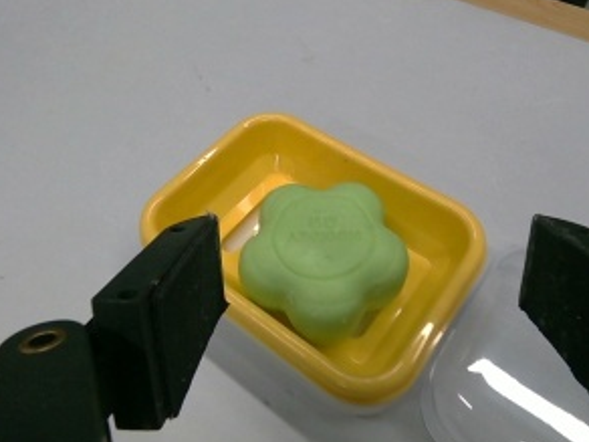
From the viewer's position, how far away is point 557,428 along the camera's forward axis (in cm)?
15.9

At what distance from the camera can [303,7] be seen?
333mm

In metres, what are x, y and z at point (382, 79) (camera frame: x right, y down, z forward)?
(0.057, -0.092, 0.281)

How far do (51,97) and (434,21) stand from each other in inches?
10.51

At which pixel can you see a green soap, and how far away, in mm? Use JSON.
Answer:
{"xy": [323, 257], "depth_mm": 165}

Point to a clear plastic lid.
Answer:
[523, 408]

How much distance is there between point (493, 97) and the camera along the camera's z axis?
26.4cm

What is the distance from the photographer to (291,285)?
0.162m

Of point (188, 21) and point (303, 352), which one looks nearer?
point (303, 352)

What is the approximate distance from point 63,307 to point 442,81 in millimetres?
248

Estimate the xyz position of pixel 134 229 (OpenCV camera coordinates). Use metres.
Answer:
(-0.081, 0.004, 0.233)

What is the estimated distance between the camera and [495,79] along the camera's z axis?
273 millimetres

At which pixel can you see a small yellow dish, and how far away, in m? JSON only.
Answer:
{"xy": [442, 231], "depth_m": 0.186}

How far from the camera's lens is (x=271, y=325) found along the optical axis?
15.9 cm

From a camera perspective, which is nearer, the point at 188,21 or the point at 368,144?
the point at 368,144

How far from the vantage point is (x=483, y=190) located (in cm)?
22.5

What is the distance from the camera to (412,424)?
16.6 cm

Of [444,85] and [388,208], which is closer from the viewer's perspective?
[388,208]

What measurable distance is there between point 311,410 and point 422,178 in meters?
0.131

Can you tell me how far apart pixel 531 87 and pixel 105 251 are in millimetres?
267
